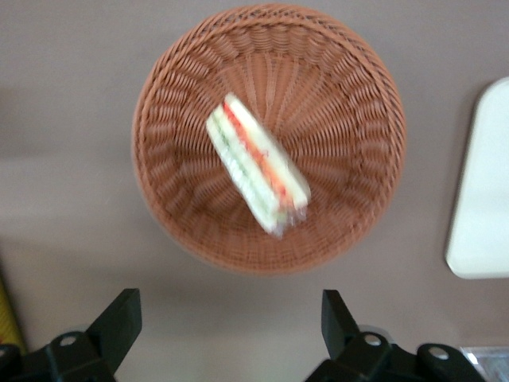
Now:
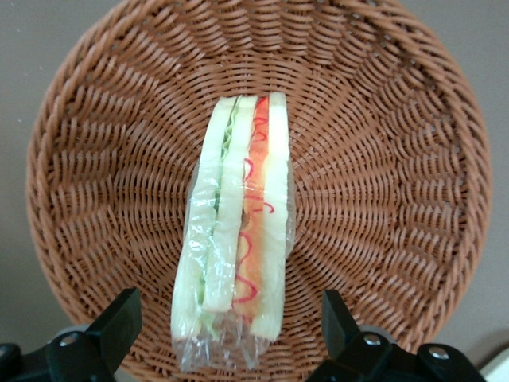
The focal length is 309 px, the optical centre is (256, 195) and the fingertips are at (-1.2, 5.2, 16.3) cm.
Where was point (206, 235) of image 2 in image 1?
[250, 186]
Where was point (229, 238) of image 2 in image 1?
[259, 181]
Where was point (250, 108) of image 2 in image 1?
[224, 116]
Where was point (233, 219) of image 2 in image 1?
[255, 173]
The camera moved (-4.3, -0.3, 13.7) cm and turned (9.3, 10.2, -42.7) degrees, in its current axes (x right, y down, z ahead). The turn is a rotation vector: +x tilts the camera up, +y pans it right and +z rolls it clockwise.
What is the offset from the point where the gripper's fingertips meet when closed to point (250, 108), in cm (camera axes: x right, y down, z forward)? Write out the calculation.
Same point in image 1: (224, 116)
Lens distortion: small
Corrected for the turn = (224, 116) rotated by (-9.3, -10.2, 42.7) degrees = (218, 142)
Shift in y = 142 - 108 = 34 px
Pixels from centre = 142 - 195 = -53 px
Depth = (focal length · move down - pixels from centre · move ahead) / shift = (309 · (-0.3) - (-53) · 13.7) / 34 = (-92.7 - (-726.1)) / 34 = 633.4 / 34 = 18.6 cm
Right of the camera = (x - centre x) · depth / focal length = (250 - 256) · 18.6 / 309 = -0.4 cm
Down from the camera = (y - centre y) · depth / focal length = (108 - 195) · 18.6 / 309 = -5.2 cm
From the fingertips = (right, down, depth) - fingertips = (-0.4, -5.2, 18.6) - (-1.2, 5.2, 16.3) = (0.8, -10.4, 2.3) cm
Between the fingers? no
